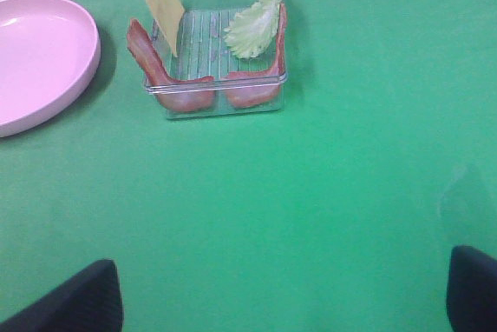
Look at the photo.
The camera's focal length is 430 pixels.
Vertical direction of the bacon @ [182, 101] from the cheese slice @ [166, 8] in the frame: down
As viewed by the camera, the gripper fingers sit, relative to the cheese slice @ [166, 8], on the right.
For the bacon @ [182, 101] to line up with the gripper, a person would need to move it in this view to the right.
